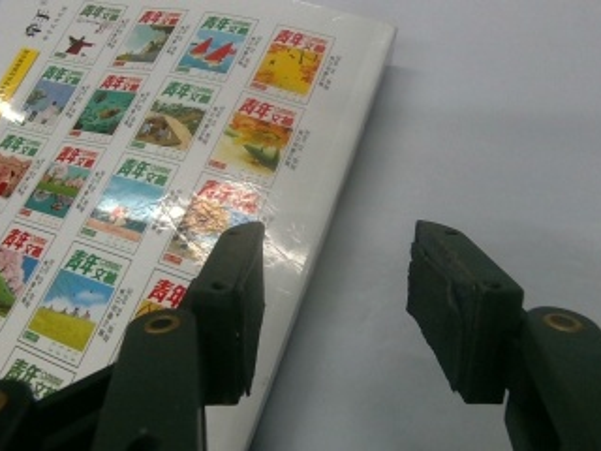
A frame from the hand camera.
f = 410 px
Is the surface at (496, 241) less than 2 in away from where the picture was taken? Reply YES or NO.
NO
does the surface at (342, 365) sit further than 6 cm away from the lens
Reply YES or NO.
YES
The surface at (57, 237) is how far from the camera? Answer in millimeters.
Approx. 144 mm
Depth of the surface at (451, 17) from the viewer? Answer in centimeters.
Approx. 18 cm
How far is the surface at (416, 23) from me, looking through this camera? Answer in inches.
Approx. 7 in
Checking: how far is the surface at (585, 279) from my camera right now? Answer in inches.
Approx. 5 in
